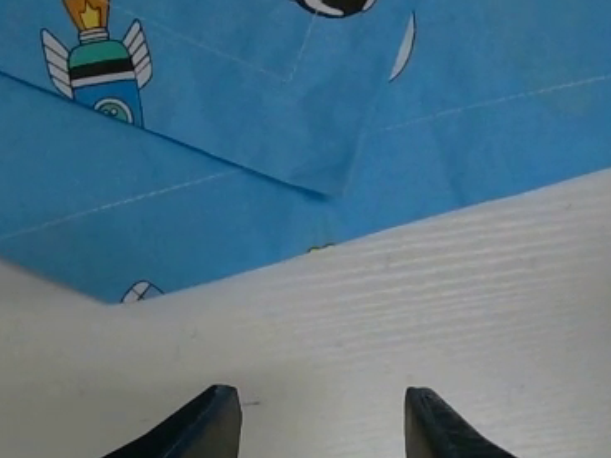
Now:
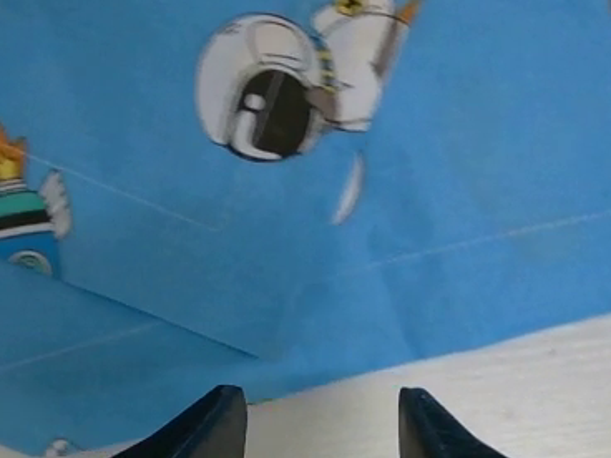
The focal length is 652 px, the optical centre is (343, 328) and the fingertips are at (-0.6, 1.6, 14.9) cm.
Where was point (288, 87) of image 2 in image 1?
out of view
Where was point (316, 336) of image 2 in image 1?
[374, 183]
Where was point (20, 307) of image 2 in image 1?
[103, 154]
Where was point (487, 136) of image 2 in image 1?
[522, 0]
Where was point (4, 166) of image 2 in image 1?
[88, 15]
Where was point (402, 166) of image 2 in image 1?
[450, 25]
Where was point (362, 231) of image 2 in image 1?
[415, 85]
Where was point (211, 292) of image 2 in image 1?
[283, 139]
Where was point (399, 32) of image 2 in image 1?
out of view
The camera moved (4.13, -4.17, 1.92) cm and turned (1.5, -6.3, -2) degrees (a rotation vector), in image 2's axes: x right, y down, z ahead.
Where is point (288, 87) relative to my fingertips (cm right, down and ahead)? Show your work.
Match in image 1: out of view, so can't triangulate
Depth by eye ≈ 16.8 cm
Right of the camera = (x − centre x) × depth ÷ focal length = (288 − 343) × 16.8 ÷ 652 = -1.4 cm
Down from the camera = (y − centre y) × depth ÷ focal length = (87 − 328) × 16.8 ÷ 652 = -6.2 cm
Offset = (right, down, depth) − fingertips = (-1.4, -6.2, 16.8) − (-0.6, 1.6, 14.9) = (-0.8, -7.8, 1.9) cm
Between the fingers? no
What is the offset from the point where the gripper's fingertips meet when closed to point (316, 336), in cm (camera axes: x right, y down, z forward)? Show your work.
Match in image 1: (374, 183)
Lens distortion: small
Without the rotation = (374, 183) rotated by (-1.5, 6.3, 2) degrees = (451, 202)
Parallax in x = 451 − 316 = 135 px
Pixels from centre = 451 − 343 = 108 px
Depth = (focal length × move right − pixels from centre × move ahead) ÷ parallax = (652 × 4.13 − 108 × 1.92) ÷ 135 = (2692.76 − 207.36) ÷ 135 = 2485.4 ÷ 135 = 18.4 cm
Right of the camera = (x − centre x) × depth ÷ focal length = (316 − 343) × 18.4 ÷ 652 = -0.8 cm
Down from the camera = (y − centre y) × depth ÷ focal length = (336 − 328) × 18.4 ÷ 652 = 0.2 cm
Offset = (right, down, depth) − fingertips = (-0.8, 0.2, 18.4) − (-0.6, 1.6, 14.9) = (-0.2, -1.4, 3.5) cm
Between the fingers? no
